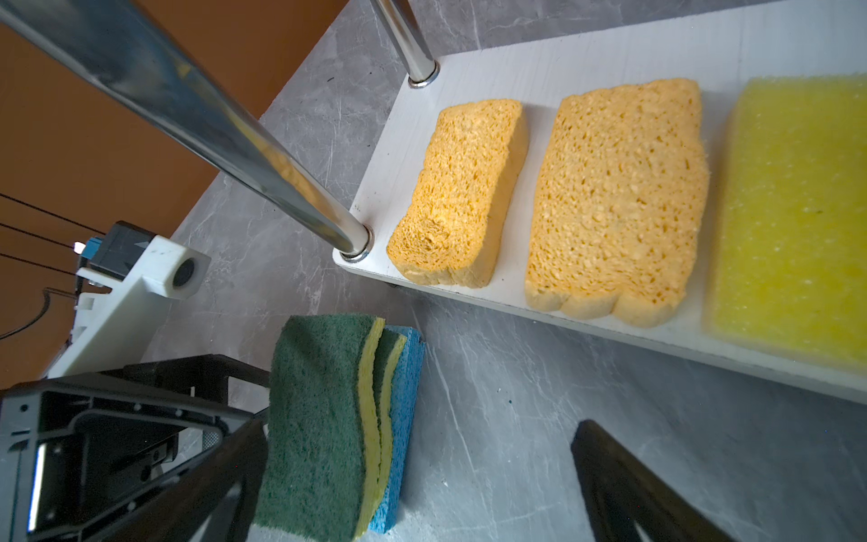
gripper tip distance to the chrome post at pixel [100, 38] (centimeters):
16
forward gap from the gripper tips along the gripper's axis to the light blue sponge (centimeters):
10
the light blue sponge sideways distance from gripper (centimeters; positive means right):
-1
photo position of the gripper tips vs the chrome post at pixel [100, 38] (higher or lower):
lower
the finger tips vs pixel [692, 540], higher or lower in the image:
higher
